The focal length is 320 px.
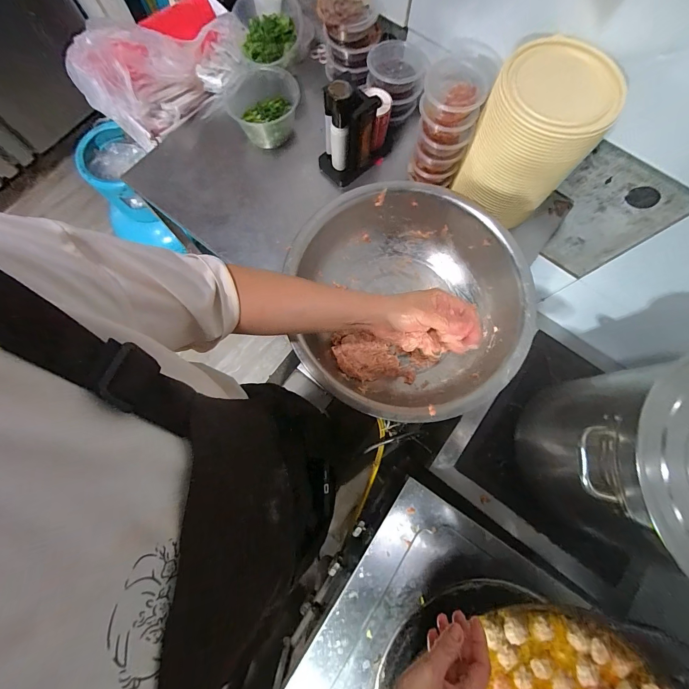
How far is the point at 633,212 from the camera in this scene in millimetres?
589

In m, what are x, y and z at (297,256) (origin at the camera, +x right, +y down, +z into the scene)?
(-0.072, -0.138, 0.499)

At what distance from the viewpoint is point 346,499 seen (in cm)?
122.5

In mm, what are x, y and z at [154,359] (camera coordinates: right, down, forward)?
(-130, 10, 227)

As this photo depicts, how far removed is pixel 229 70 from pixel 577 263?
86.9 centimetres

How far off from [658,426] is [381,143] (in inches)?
28.89

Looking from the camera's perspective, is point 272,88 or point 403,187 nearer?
point 403,187

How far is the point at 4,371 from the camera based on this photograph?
0.162m

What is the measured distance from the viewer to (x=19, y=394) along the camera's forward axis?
16.5 centimetres

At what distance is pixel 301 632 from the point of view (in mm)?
694

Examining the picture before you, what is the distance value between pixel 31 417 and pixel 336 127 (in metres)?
0.575

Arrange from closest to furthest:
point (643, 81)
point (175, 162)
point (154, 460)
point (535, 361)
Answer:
point (154, 460)
point (643, 81)
point (175, 162)
point (535, 361)

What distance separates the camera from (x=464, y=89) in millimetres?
459

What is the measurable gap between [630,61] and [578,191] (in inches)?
8.65

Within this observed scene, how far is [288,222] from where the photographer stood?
63.5cm

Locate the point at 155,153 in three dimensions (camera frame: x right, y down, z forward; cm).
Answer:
(-39.0, -39.8, 67.0)

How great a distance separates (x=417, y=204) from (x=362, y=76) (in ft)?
1.014

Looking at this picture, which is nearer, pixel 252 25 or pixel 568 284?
pixel 252 25

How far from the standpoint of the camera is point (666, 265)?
2.032 feet

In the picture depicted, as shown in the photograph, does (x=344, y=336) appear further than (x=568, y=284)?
No

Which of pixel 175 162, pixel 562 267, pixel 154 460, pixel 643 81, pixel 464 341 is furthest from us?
pixel 562 267

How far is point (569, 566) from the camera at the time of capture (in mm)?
801

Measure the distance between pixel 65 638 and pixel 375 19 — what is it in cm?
84.5
